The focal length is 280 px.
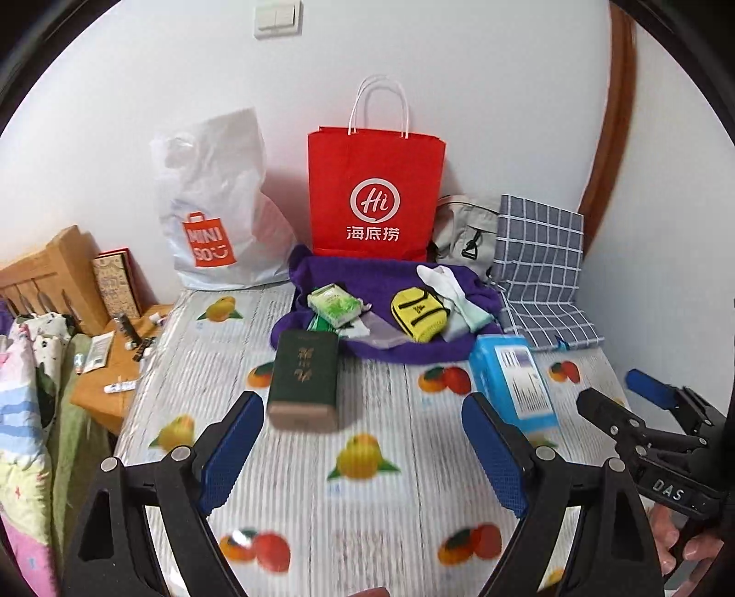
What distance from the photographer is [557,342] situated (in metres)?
0.43

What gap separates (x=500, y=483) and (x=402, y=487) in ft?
0.85

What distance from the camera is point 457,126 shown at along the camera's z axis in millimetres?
461

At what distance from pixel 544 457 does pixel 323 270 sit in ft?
1.64

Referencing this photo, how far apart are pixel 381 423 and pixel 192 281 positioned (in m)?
0.44

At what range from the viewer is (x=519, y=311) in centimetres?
49.5

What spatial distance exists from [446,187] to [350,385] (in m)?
0.47

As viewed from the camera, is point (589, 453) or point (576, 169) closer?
point (589, 453)

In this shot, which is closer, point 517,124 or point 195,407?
point 195,407

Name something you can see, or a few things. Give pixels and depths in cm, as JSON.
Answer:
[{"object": "green tissue pack", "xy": [332, 304], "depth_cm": 43.0}, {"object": "blue box", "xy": [514, 381], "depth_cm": 33.4}, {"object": "yellow pouch", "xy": [419, 315], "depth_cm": 42.4}, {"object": "fruit-print tabletop", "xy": [367, 505], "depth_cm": 27.1}, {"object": "dark green book", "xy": [302, 378], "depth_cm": 31.6}, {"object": "purple fleece towel", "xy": [367, 275], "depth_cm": 53.8}]

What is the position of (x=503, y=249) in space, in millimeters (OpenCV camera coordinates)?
(257, -128, 462)

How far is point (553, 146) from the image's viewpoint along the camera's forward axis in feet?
1.54

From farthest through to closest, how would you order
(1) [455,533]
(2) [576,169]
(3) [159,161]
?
(2) [576,169], (3) [159,161], (1) [455,533]

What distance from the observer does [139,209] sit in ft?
1.67

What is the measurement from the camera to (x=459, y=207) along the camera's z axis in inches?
19.35

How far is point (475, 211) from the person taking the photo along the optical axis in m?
0.49

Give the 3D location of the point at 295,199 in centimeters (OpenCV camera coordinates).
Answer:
(-14.6, -25.9, 56.0)

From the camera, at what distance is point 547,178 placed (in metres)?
0.53
